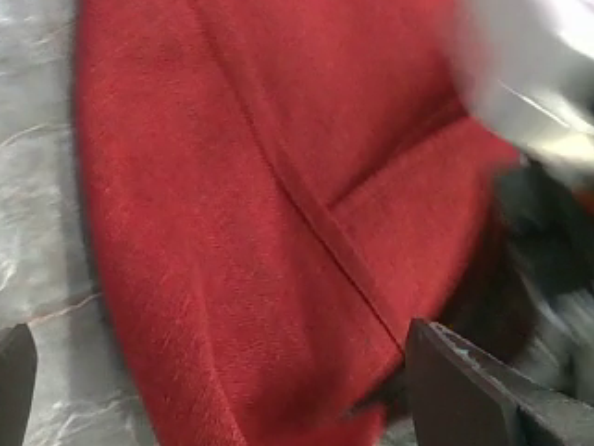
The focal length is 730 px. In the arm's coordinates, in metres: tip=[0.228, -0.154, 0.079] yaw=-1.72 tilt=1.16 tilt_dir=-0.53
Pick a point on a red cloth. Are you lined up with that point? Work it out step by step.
Red cloth: pixel (284, 158)
Going straight down, the gripper lands at: (53, 346)
Gap right in the picture ≈ 0.086 m
Gap up in the picture ≈ 0.069 m
Picture right, in the arm's axes = (cos(yaw), sin(yaw)) = (cos(-1.72), sin(-1.72)) = (-0.149, -0.989)
Picture up, in the arm's axes = (-sin(yaw), cos(yaw)) = (0.989, -0.149)
Move = gap right * picture right + gap up * picture up = 0.086 * (-0.149, -0.989) + 0.069 * (0.989, -0.149) = (0.055, -0.095) m
Goal = tip + move = (0.228, -0.154) + (0.055, -0.095) = (0.283, -0.249) m
Distance to move = sqrt(0.055^2 + (-0.095)^2) = 0.110 m
Lined up (within 0.02 m)? 0.110 >= 0.02, so no
